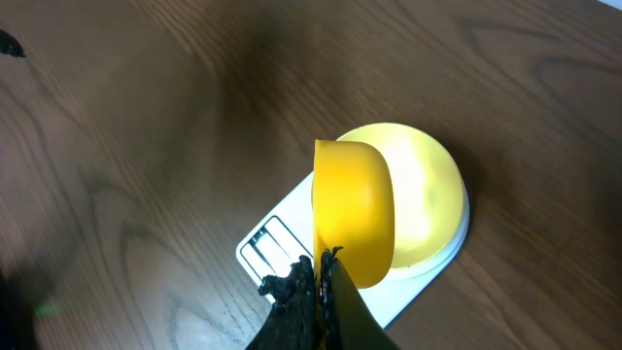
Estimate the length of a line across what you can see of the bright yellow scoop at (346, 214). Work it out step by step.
True span ≈ 3.1 cm
Opposite edges: (313, 214), (394, 214)
Apparent span = 394 - 313 = 81 px
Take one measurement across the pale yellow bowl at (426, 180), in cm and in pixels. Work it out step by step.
True span ≈ 11.0 cm
Opposite edges: (386, 124), (437, 252)
Apparent span = sqrt((437 - 386)^2 + (252 - 124)^2) = 138 px
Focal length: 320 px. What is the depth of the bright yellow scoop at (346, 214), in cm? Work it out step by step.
Depth = focal length * true span / apparent span = 320 * 3.1 / 81 = 12.2 cm
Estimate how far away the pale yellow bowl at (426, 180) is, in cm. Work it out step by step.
Depth = focal length * true span / apparent span = 320 * 11.0 / 138 = 25.5 cm
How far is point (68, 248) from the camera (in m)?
0.392
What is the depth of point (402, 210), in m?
0.281
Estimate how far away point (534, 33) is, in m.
0.355
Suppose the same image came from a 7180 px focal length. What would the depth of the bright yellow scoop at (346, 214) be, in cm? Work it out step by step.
Depth = focal length * true span / apparent span = 7180 * 3.1 / 81 = 274.8 cm
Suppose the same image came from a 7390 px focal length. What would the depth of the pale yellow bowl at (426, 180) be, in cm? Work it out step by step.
Depth = focal length * true span / apparent span = 7390 * 11.0 / 138 = 589.1 cm
